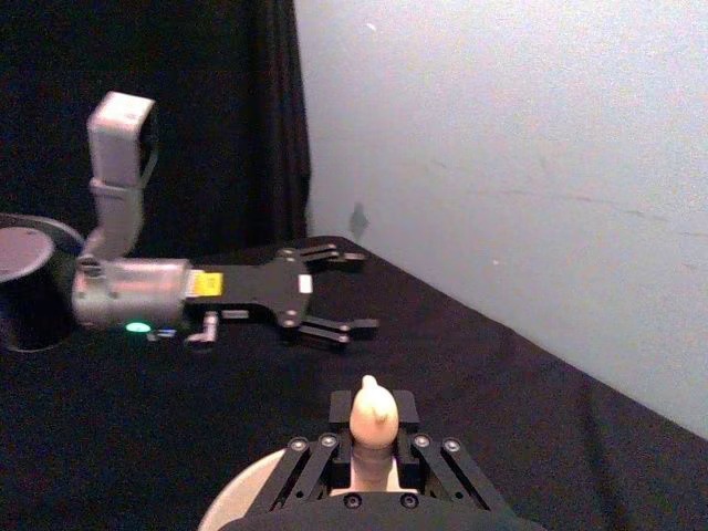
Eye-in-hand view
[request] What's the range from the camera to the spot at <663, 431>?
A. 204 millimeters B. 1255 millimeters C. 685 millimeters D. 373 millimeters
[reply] D. 373 millimeters
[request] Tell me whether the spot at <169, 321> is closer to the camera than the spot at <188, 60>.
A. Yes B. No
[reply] A. Yes
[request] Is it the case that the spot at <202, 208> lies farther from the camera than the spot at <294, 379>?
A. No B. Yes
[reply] B. Yes
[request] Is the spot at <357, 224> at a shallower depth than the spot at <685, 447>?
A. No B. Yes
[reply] A. No
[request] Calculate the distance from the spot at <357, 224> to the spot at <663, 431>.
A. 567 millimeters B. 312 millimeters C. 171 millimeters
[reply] A. 567 millimeters
